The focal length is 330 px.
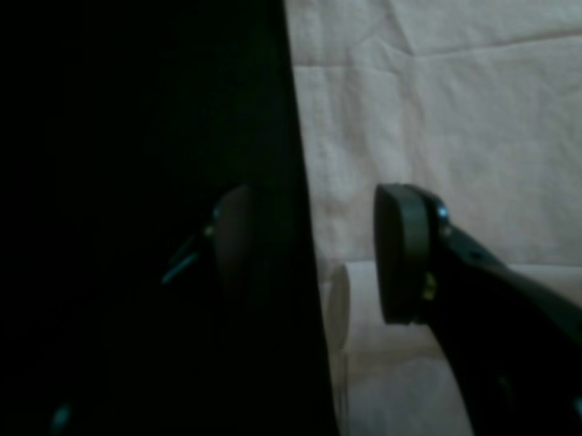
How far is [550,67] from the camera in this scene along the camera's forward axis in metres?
0.172

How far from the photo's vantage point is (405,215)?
0.086m

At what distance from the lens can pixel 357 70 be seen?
0.179 meters

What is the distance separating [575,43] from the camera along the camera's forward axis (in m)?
0.172

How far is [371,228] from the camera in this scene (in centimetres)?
17.1

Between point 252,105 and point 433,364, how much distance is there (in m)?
0.166

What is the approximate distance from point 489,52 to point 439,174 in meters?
0.075

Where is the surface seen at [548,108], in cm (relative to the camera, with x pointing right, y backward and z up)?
(14.2, -17.0, 6.1)

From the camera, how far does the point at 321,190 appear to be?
175mm

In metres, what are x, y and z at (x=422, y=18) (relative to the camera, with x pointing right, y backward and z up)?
(0.073, -0.179, 0.112)

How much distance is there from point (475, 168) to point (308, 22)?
12.2 cm

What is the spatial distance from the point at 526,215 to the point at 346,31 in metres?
0.141

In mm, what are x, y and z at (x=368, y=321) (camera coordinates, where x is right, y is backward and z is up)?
(40, -165, -53)

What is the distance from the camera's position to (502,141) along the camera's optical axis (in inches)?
6.70

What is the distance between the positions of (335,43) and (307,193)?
0.278 ft

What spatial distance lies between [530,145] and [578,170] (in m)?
0.030

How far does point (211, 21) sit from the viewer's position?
186 millimetres

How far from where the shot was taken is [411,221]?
0.085 meters
